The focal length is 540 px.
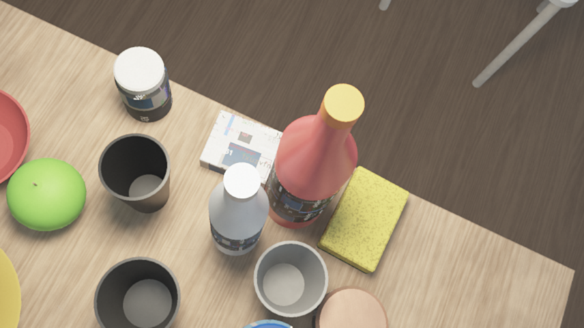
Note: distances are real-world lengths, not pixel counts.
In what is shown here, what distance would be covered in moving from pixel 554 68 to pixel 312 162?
1.526 meters

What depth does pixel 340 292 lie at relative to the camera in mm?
620

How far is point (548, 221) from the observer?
155.5 cm

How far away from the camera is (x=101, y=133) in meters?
0.678

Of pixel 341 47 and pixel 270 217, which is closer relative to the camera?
pixel 270 217

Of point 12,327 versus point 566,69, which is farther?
point 566,69

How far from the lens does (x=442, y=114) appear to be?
5.310ft

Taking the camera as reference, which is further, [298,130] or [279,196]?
[279,196]

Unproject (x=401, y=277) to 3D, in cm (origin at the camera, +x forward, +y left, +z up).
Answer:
(66.9, -13.7, -14.1)

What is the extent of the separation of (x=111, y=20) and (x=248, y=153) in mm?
1109

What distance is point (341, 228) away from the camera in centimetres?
64.8

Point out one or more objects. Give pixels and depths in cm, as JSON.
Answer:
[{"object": "cup", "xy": [136, 172], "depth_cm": 64.8}, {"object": "jar", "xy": [143, 84], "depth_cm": 60.1}, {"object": "bottle", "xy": [238, 210], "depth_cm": 48.1}]

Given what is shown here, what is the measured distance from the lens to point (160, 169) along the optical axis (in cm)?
63.4

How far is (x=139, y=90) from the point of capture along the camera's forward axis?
0.600 m

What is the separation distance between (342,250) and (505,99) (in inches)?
48.06

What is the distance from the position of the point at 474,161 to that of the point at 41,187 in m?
1.291

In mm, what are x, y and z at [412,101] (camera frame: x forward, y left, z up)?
(1619, -362, 189)

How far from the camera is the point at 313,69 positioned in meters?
1.610
